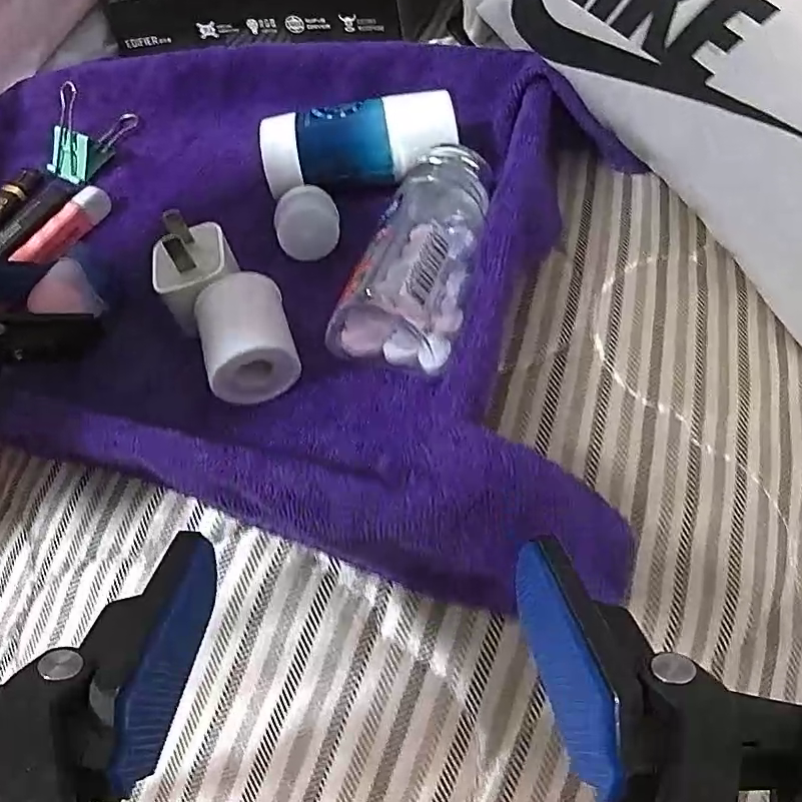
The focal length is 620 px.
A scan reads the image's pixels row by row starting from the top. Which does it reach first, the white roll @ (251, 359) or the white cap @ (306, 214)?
the white cap
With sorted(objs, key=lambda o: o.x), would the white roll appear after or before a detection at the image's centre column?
before
